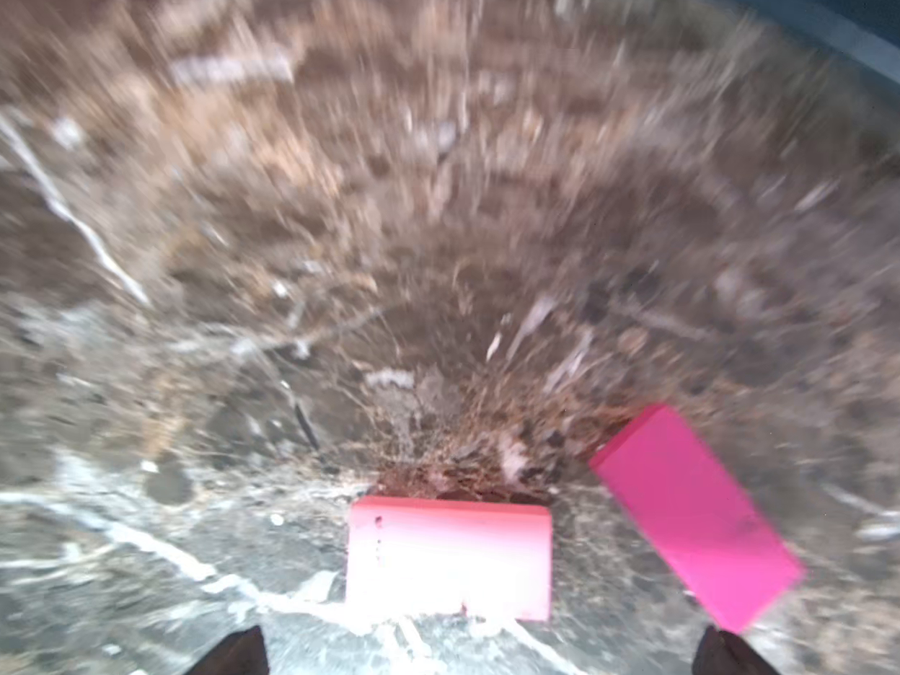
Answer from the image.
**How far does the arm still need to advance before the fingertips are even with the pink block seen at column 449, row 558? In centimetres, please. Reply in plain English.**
About 4.3 centimeters along the axis.

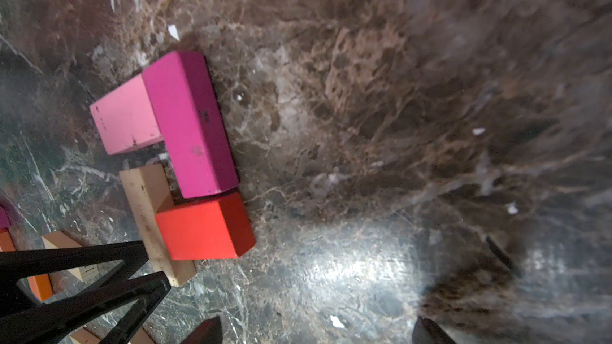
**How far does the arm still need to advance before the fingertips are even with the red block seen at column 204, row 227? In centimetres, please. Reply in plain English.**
About 4.3 centimeters along the axis.

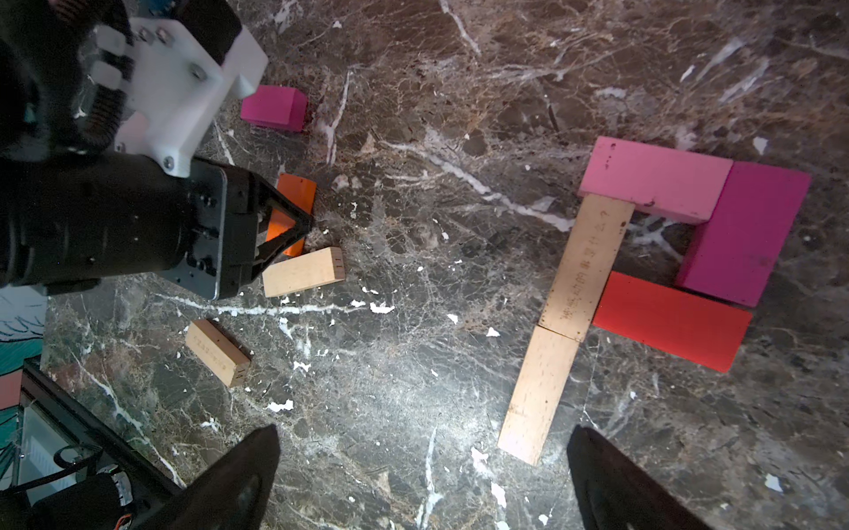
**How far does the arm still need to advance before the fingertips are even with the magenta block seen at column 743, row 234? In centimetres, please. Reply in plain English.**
About 7.2 centimeters along the axis.

